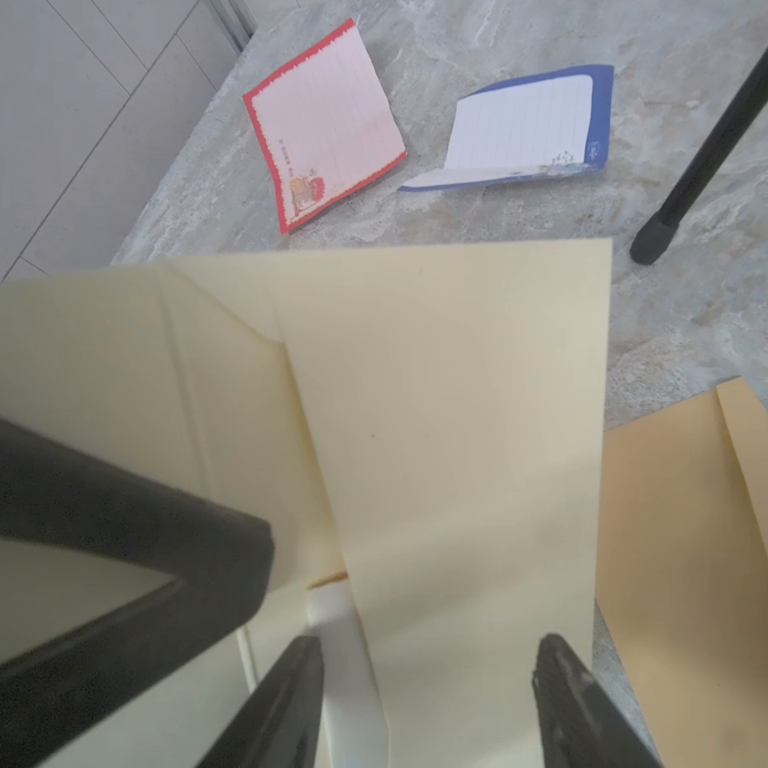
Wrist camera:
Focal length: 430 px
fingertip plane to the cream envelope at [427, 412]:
0.7 inches.
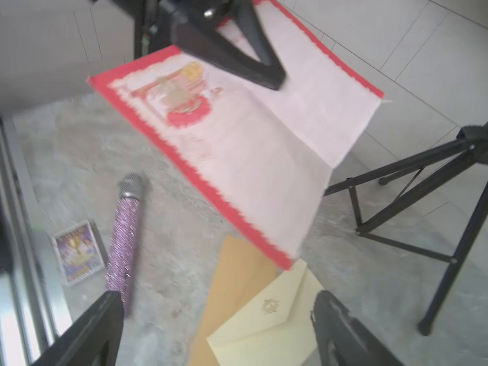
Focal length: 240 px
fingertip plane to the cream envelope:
7.3 inches.
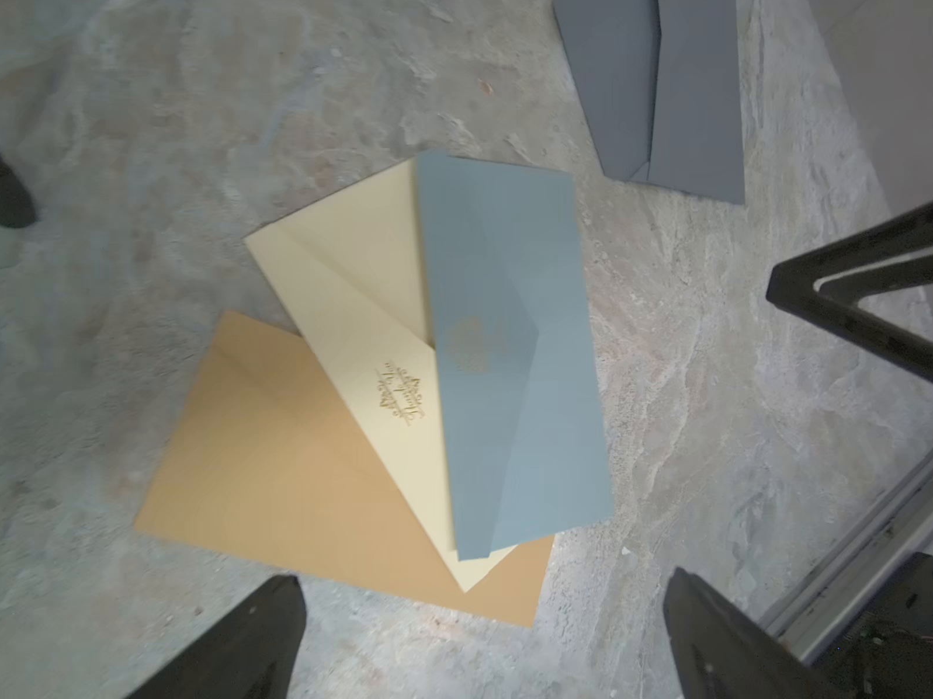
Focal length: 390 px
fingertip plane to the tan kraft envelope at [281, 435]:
4.1 inches.
